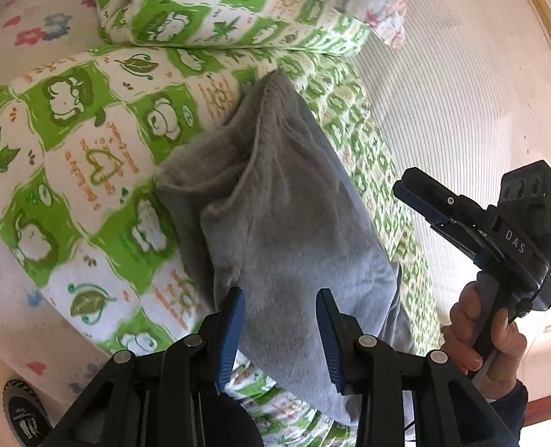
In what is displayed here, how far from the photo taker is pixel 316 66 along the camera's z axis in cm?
31.3

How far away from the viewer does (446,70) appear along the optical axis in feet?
1.20

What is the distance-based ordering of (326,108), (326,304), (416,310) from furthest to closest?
(416,310) → (326,108) → (326,304)

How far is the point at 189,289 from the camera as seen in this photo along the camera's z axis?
13.2 cm

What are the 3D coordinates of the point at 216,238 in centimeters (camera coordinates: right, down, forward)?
(-3.3, 0.8, 13.3)

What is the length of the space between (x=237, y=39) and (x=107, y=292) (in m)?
0.23

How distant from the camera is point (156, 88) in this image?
134 millimetres

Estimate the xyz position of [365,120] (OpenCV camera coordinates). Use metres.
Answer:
(0.171, -0.198, 0.414)

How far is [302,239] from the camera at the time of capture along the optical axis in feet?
0.58

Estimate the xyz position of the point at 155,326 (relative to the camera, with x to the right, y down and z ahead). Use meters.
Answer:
(-0.065, 0.055, 0.111)

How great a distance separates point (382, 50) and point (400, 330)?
55.7cm

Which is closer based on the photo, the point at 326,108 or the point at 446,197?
the point at 446,197

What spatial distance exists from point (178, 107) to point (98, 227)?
3.91 inches

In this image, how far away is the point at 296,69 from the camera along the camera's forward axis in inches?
10.43

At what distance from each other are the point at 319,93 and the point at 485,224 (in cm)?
26.5

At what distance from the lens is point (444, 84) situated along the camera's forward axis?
15.34 inches

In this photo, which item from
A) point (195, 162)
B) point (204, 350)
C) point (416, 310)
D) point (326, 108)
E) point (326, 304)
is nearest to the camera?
point (204, 350)

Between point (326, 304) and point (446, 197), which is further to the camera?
point (446, 197)

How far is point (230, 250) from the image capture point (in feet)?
0.45

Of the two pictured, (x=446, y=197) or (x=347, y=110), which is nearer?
(x=446, y=197)

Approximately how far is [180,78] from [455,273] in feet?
2.97

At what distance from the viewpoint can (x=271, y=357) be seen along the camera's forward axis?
152 millimetres

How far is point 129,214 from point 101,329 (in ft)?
0.21
